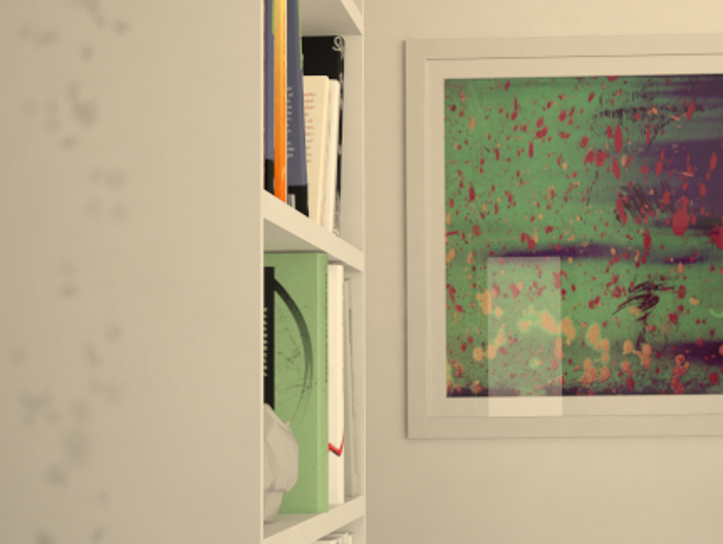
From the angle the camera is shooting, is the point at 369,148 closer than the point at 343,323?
No

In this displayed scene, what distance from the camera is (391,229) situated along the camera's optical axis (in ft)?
10.8

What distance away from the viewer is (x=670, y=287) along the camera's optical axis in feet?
10.4

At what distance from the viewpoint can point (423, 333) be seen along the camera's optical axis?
3240 mm

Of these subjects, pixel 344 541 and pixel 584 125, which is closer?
pixel 344 541

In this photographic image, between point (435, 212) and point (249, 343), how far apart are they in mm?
1769

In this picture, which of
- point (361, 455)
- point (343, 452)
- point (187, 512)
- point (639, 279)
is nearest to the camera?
point (187, 512)

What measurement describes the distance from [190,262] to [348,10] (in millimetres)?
696

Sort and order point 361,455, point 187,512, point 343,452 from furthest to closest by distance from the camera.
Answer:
point 361,455, point 343,452, point 187,512

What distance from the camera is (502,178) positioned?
325 cm

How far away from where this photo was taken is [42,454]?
1.55m

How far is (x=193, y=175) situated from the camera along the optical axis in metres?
1.55

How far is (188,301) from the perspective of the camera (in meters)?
1.54

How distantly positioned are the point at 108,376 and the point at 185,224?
17 cm

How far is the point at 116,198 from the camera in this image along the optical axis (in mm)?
1558

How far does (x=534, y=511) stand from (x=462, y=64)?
988 millimetres

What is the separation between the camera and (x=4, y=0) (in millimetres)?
1593

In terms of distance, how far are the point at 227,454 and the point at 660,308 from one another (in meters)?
1.83

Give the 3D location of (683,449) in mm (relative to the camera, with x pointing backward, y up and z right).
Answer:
(-3150, -382, 693)

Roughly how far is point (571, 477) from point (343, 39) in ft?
4.36

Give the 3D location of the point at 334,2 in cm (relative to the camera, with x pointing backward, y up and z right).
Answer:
(-207, 37, -4)

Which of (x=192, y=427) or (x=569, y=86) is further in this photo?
(x=569, y=86)

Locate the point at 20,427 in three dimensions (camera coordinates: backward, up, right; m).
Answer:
(-1.55, -0.16, -0.34)
